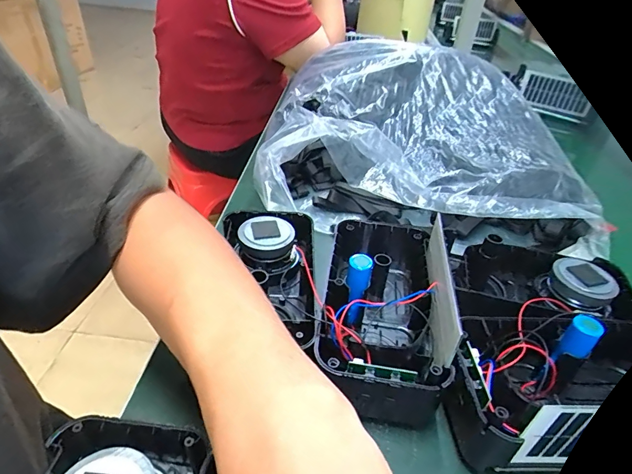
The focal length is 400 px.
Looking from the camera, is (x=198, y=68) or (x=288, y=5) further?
(x=198, y=68)

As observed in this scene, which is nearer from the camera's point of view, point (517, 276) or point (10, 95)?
point (10, 95)

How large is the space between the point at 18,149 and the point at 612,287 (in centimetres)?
45.0

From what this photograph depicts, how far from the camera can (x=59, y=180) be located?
8.62 inches

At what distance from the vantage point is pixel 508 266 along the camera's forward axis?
416 millimetres

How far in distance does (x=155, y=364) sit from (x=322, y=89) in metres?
0.455

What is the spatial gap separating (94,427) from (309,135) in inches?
15.59

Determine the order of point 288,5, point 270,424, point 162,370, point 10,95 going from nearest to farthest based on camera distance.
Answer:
point 270,424, point 10,95, point 162,370, point 288,5

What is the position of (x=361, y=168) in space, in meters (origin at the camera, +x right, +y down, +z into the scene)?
(0.060, -0.090, 0.527)

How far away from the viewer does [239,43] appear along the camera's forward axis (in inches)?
32.18

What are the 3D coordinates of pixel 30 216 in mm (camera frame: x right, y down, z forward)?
(-156, -11, 218)

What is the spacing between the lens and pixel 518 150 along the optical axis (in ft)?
1.733

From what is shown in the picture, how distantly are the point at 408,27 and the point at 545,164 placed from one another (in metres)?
0.702

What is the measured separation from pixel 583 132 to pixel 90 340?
1.424m

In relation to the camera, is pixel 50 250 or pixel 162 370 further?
pixel 162 370

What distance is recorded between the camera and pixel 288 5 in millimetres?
796

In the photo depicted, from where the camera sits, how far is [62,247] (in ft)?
0.762

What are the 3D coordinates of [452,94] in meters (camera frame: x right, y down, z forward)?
(0.227, -0.238, 0.665)

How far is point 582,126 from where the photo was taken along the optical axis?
88.5 cm

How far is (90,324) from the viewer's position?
1.225 meters

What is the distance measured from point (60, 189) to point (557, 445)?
0.323m

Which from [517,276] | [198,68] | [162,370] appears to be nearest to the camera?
[162,370]

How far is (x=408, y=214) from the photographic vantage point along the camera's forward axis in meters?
0.515
